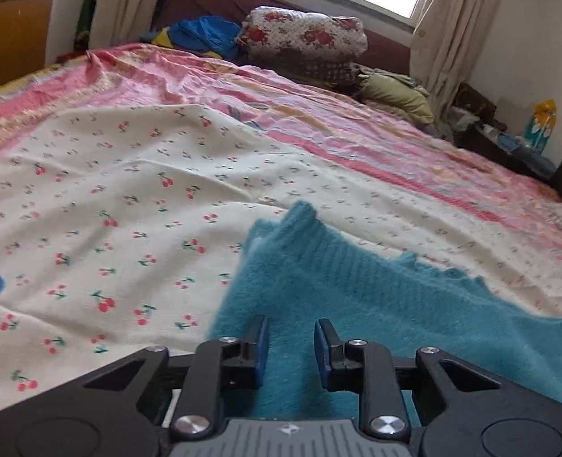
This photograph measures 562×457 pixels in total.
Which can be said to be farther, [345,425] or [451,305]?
[451,305]

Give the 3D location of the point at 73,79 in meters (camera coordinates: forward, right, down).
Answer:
(0.562, -0.446, -0.326)

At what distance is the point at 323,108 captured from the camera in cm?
79.8

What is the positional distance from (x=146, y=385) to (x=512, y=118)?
239.0cm

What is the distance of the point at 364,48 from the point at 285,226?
1.542 m

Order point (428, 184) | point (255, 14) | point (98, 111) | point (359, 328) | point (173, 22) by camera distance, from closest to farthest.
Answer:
point (359, 328) < point (98, 111) < point (428, 184) < point (255, 14) < point (173, 22)

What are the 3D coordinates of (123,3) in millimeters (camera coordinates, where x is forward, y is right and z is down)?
(1499, -948, -1367)

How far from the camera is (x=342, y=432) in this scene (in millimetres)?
56

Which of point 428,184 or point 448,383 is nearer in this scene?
point 448,383

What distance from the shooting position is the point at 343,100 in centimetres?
103.5

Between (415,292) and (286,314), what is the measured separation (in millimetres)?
117

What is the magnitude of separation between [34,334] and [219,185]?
23.0 cm

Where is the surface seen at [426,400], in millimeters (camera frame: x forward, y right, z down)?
(74, 39, 46)

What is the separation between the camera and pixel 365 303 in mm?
215

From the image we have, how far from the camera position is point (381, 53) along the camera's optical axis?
69.05 inches

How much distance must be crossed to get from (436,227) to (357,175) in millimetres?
147

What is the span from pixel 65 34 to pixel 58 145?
2.004 metres

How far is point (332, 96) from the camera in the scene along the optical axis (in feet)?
3.440

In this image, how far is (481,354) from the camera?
7.82 inches

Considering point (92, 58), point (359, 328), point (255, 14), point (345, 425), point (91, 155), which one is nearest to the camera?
point (345, 425)

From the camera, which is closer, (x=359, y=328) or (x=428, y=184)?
(x=359, y=328)

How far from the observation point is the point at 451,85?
1782 millimetres

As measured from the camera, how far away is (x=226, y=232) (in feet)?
0.938
